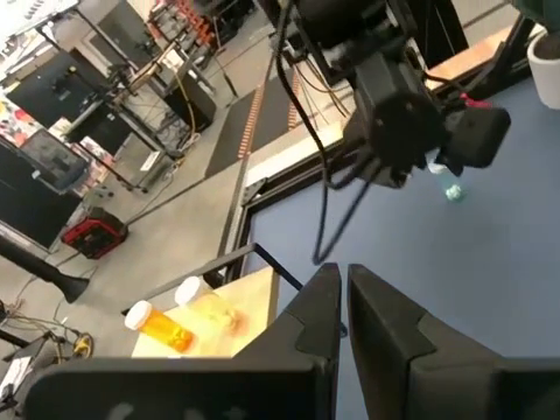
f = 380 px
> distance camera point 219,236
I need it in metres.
2.56 m
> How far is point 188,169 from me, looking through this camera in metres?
3.83 m
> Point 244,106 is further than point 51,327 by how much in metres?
0.84 m
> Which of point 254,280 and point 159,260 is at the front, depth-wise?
point 254,280
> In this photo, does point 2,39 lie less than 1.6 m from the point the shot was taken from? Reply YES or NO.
NO
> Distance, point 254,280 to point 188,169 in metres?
3.59 m
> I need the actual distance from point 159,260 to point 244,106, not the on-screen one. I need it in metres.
1.89 m
